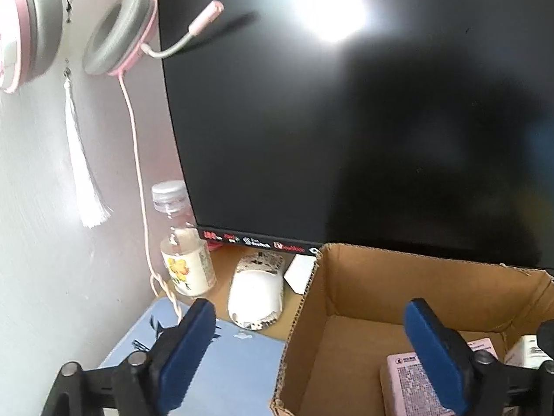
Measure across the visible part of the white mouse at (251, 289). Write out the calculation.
True size ≈ 6.3 cm
Edges: (229, 288), (283, 292)
Size in pixels = √((283 - 229)² + (292 - 288)²) = 54 px
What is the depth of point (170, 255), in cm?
26.7
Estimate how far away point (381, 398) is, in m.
0.207
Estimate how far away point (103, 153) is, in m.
0.223
